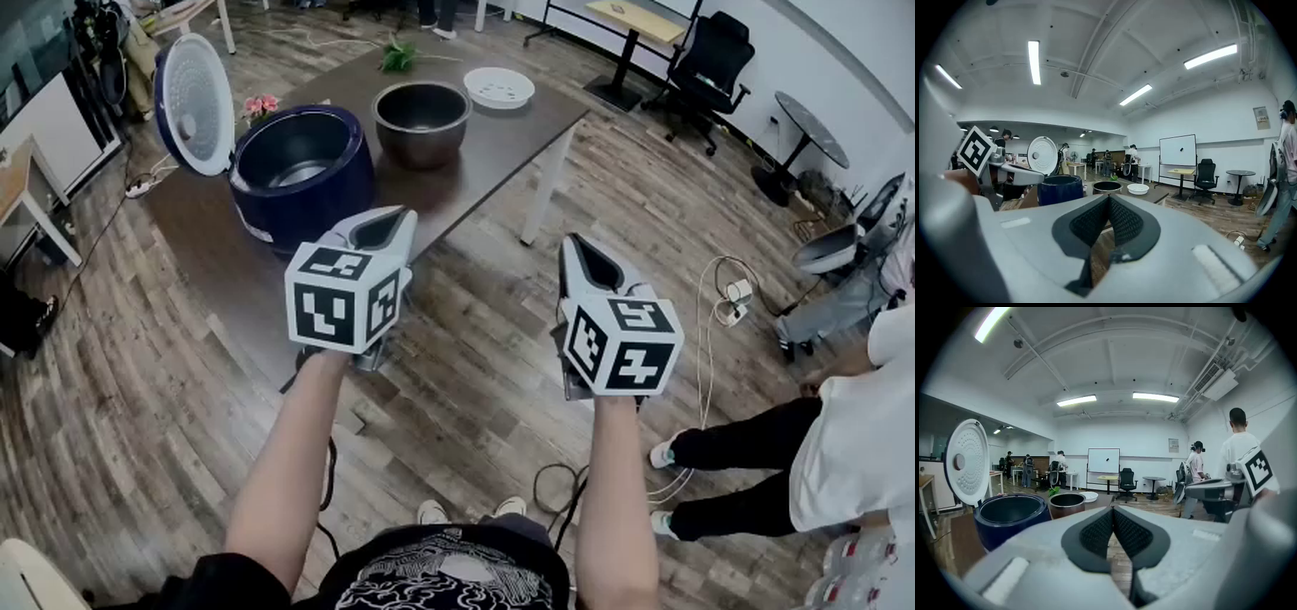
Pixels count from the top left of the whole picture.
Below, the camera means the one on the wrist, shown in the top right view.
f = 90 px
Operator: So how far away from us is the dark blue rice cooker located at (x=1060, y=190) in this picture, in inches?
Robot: It's about 15.8in away.
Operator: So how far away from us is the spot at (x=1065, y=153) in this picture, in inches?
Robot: It's about 114.7in away.
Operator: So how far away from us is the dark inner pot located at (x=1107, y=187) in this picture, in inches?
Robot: It's about 28.5in away.
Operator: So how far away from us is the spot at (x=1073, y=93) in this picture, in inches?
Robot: It's about 112.3in away.
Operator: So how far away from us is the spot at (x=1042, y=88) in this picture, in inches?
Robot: It's about 94.3in away.
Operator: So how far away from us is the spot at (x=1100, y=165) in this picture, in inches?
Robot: It's about 215.8in away.
